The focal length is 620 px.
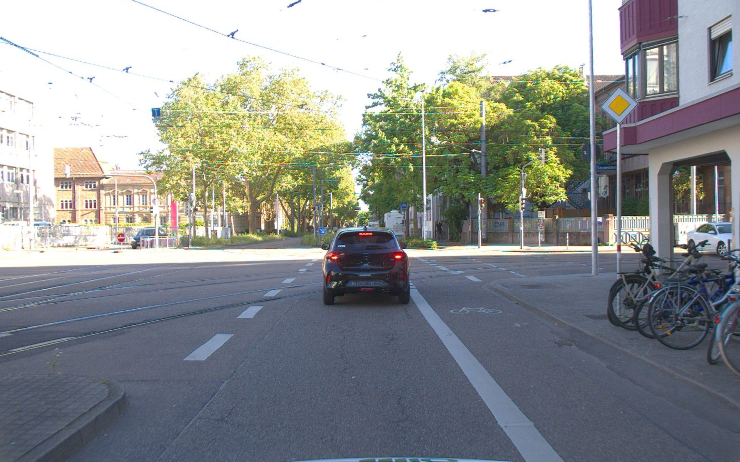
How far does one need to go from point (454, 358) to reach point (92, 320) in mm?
6604

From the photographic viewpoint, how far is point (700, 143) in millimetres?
15061

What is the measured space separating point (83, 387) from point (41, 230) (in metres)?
60.3

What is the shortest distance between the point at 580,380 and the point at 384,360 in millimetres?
2164

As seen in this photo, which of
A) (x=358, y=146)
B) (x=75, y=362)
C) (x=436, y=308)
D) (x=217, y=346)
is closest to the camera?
(x=75, y=362)

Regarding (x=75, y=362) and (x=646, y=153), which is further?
(x=646, y=153)

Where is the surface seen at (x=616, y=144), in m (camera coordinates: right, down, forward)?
(6.61, -2.17, 17.09)

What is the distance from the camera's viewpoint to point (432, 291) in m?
14.1

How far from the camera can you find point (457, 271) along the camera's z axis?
1988 cm

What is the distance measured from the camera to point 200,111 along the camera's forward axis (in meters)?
56.4

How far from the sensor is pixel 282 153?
77.3 meters

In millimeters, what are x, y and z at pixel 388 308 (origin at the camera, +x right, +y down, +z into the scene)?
(232, 1415, 11414)

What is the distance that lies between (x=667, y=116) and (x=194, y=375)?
41.4 feet

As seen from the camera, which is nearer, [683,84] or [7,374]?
[7,374]

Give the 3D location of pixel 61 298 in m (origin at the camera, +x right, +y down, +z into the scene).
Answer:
(-7.37, 1.58, 14.56)

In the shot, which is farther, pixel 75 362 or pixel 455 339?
pixel 455 339

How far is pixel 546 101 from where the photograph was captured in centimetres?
5690

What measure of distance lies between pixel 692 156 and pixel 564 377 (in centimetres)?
1165

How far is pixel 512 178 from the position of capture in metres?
42.7

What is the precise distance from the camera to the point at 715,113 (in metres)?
12.7

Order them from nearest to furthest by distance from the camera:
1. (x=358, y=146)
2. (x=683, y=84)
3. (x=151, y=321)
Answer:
(x=151, y=321) < (x=683, y=84) < (x=358, y=146)

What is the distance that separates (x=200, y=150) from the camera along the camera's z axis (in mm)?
55574

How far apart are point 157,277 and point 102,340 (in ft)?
41.4
